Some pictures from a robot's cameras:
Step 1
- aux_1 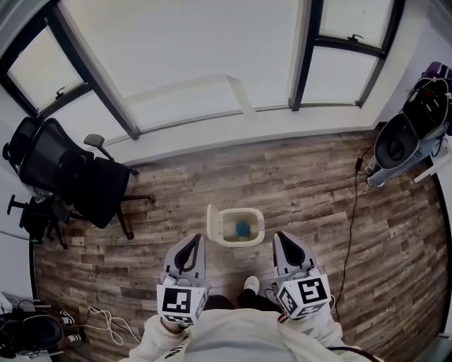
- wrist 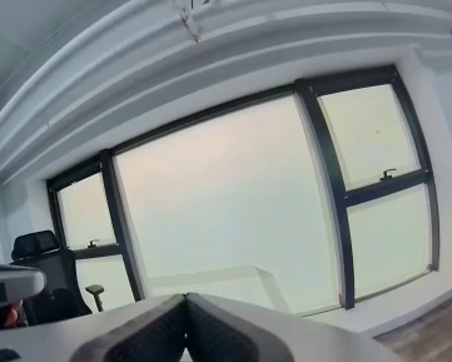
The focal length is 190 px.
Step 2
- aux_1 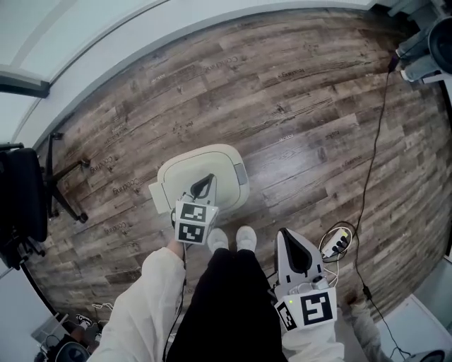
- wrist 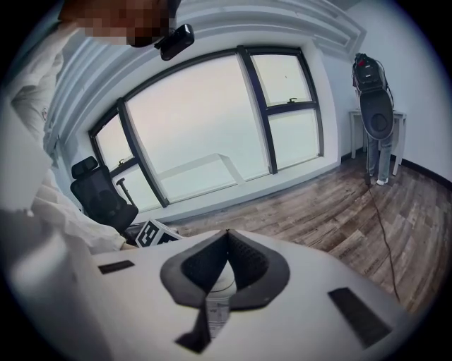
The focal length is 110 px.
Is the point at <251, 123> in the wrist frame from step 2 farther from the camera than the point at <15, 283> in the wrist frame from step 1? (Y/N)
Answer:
Y
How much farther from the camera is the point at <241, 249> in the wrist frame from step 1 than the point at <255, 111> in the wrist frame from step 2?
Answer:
0.22 m
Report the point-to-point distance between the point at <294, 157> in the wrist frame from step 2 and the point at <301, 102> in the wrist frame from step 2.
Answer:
0.77 m
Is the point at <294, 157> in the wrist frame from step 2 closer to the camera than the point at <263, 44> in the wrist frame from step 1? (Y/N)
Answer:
N
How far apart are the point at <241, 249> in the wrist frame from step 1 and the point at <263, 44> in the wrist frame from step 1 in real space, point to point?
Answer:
1.43 m
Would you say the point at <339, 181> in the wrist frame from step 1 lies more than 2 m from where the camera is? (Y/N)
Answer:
N
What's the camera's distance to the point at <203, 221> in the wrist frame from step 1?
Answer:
1.43 m
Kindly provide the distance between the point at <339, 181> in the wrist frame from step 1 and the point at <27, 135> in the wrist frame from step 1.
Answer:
2.41 m
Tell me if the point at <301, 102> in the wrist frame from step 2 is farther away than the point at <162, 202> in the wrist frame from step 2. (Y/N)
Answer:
N
